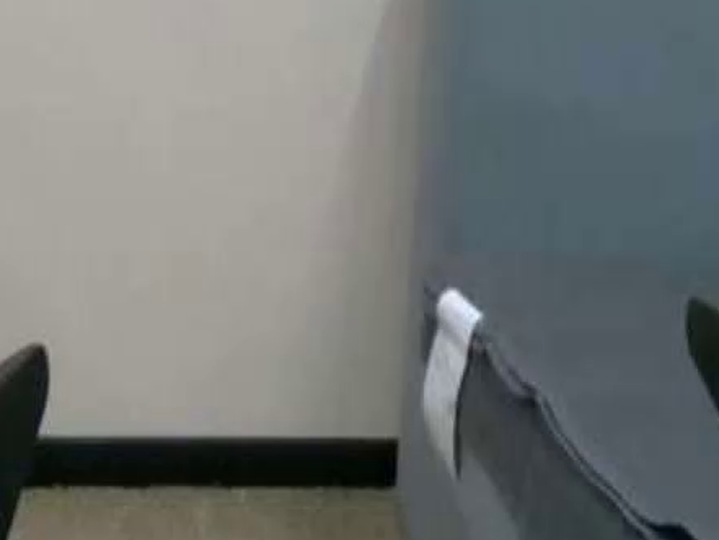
> What's the z-distance of the point at [556, 514] from the camera in centimeters? Number only.
43.5
> what is distance of the point at [318, 297] to the camera
Answer in centimeters. Number only.
97.3
> What is the depth value of the point at [110, 418] in centimeters? Number only.
96.1
> Could you estimate how far the point at [111, 358] is from the camera in centimeters? Number only.
94.7
